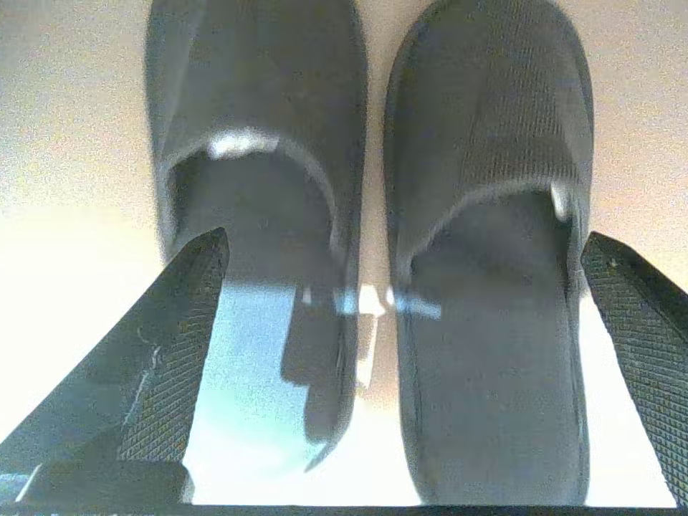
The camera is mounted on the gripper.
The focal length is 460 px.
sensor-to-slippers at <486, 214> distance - 21.3 cm.
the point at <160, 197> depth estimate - 20.8 cm.
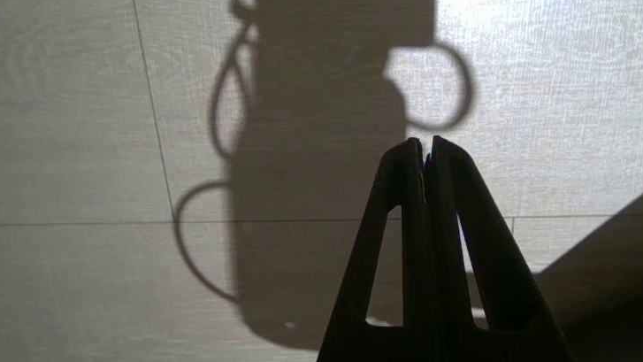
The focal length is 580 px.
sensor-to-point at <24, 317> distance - 56.1 cm.
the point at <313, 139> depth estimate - 45.6 cm.
